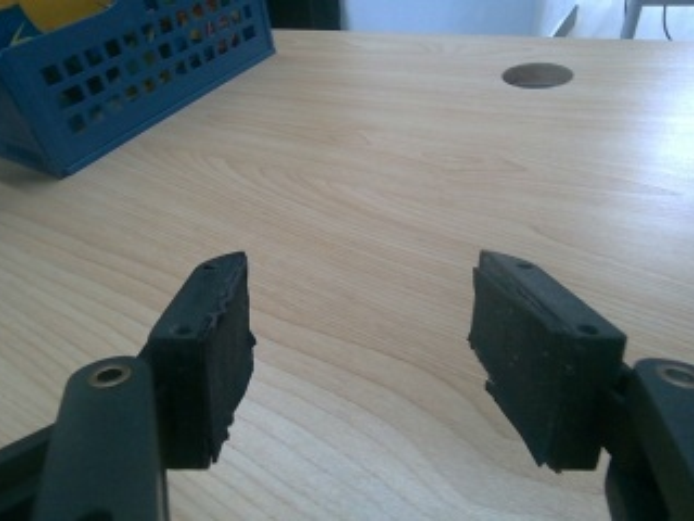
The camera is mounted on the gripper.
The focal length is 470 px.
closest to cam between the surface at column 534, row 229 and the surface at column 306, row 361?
The surface at column 306, row 361
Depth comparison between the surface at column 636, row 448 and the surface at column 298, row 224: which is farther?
The surface at column 298, row 224
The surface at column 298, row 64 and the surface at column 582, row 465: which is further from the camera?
The surface at column 298, row 64
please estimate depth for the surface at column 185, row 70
40 cm
